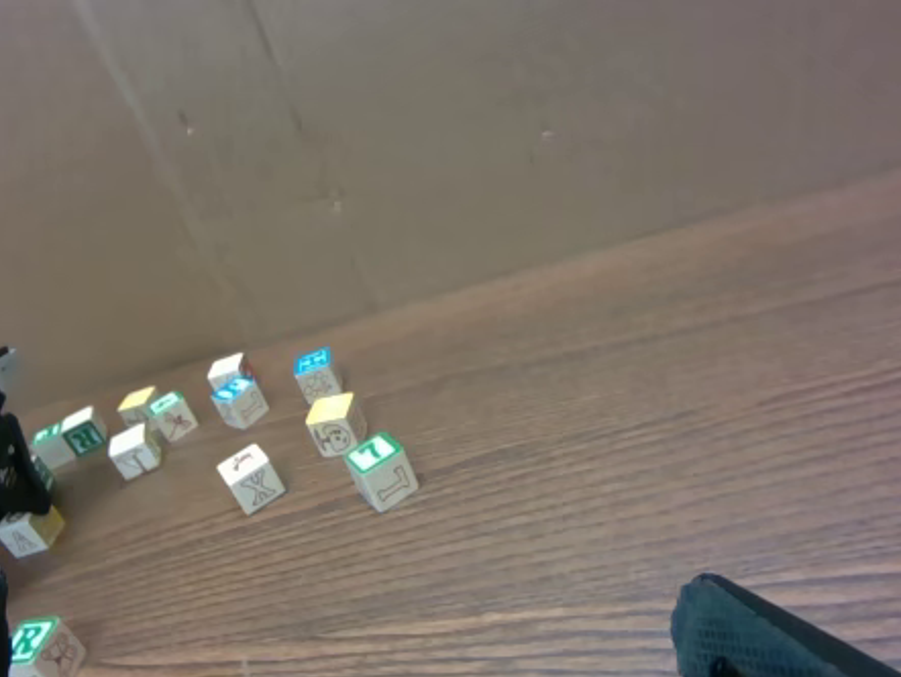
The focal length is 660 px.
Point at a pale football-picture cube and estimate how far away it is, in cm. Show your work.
Position in the image: (247, 470)
Opposite edges: (237, 455), (267, 503)
Apparent size = sqrt((267 - 237)^2 + (503 - 455)^2) = 57 px
Real size: about 3.8 cm
Depth = focal length * real size / apparent size = 660 * 3.8 / 57 = 44.0 cm
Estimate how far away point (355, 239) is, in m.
0.615
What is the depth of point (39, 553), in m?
0.499
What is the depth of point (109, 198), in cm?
63.6
